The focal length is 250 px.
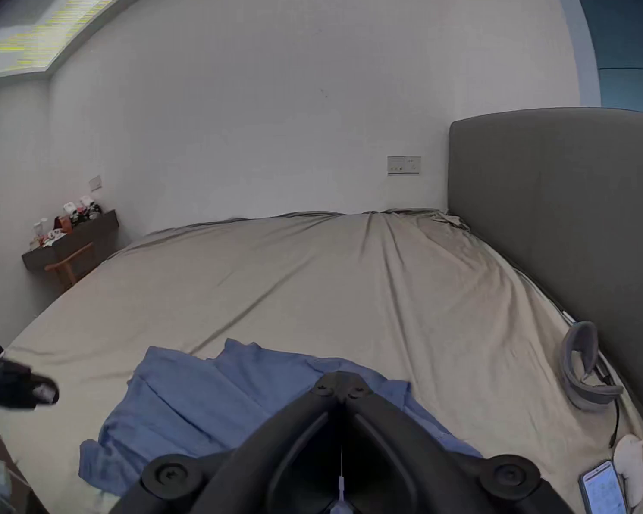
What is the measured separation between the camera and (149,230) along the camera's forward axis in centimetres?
147.3

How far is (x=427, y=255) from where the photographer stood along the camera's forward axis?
75.8 centimetres

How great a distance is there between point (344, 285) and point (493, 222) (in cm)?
61.1

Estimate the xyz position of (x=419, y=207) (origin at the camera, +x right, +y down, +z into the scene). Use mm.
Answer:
(540, -281, 1282)

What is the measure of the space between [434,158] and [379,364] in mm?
1165

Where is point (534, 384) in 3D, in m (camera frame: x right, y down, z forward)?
(0.356, 0.212, 0.268)

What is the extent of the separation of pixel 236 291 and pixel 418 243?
637 millimetres

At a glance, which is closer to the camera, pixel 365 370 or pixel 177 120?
pixel 365 370

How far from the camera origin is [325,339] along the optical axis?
464mm

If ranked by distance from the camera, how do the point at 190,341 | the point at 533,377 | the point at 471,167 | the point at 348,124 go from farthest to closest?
the point at 348,124 → the point at 471,167 → the point at 190,341 → the point at 533,377

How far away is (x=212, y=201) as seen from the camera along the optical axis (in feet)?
4.461

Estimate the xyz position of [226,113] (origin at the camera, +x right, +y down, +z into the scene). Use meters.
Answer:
(-0.522, -0.779, 1.137)

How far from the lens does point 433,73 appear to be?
0.957 m

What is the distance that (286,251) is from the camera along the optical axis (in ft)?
2.914

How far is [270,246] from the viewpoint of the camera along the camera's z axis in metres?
0.949

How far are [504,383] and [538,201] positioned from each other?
0.506m

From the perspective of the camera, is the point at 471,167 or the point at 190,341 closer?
the point at 190,341

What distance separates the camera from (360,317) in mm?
514

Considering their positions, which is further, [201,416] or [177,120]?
[177,120]

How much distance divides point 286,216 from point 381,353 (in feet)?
3.512

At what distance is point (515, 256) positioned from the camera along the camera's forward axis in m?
0.621

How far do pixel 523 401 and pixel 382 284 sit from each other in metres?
0.434

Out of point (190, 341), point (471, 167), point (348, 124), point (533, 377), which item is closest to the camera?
point (533, 377)
